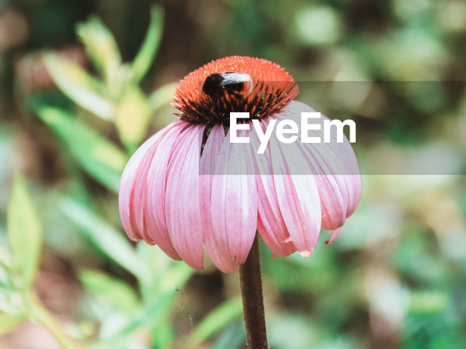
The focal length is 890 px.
Prompt: Can you estimate how far the point at (242, 207) is from the green leaf @ (23, 234)? Tell me briefly.
Response: Best guess: 12.6 cm.

Prompt: Is the point at (262, 166) nearer to the camera than the green leaf @ (23, 234), or the other way round? Tell me briefly.
Response: The point at (262, 166), by the look of it.

Prompt: I want to know how far the drooping pink petal @ (185, 197) is from the camera. Tell me briefly.
Response: About 25.1 cm from the camera.

Prompt: The point at (234, 225) is how far from the camera? Tell me briefly.
Response: About 24.4 cm.

Prompt: Guess how far the point at (242, 207) is from the lens. Answer in a sentence.
Response: It's about 24.6 cm away.

